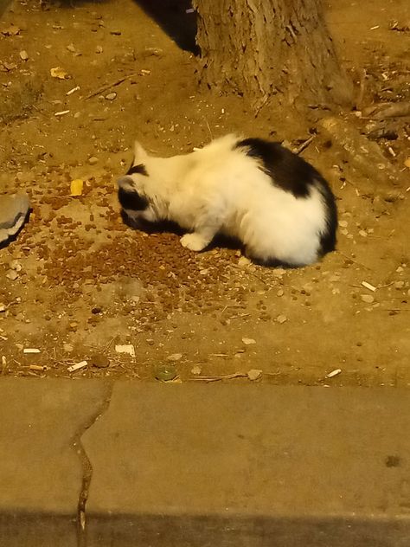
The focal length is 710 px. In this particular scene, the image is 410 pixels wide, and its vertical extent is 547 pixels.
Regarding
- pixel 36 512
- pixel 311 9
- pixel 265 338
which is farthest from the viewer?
pixel 311 9

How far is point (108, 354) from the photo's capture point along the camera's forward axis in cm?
285

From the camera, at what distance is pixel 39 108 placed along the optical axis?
427 cm

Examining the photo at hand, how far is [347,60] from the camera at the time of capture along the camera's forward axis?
4410 mm

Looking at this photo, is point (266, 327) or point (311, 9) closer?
point (266, 327)

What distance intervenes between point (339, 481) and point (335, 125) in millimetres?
2182

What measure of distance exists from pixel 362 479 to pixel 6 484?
3.65 ft

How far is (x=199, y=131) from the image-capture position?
394 cm

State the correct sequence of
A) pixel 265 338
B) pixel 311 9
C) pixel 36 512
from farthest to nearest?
pixel 311 9
pixel 265 338
pixel 36 512

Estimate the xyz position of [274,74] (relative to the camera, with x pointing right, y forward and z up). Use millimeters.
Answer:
(381, 3871, 1087)

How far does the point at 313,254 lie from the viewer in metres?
3.21

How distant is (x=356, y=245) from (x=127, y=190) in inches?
44.0

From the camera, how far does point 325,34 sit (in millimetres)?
3908

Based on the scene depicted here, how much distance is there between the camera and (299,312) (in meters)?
3.02

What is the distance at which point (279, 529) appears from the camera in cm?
213

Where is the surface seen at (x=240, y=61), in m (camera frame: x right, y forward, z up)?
(0.20, 3.92, 1.17)

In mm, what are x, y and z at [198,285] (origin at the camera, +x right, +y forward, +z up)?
(-29, 3156, -52)

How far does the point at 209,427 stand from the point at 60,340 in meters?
0.85

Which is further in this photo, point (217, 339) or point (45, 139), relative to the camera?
point (45, 139)

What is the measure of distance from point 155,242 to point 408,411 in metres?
1.50

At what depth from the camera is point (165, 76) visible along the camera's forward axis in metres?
4.31

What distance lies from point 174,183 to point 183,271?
44 cm
